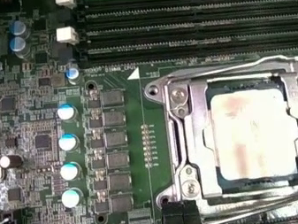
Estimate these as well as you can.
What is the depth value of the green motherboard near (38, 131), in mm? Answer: 181
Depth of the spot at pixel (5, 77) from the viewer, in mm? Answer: 184
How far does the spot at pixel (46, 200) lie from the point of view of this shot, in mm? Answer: 176
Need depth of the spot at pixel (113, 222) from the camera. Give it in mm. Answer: 175
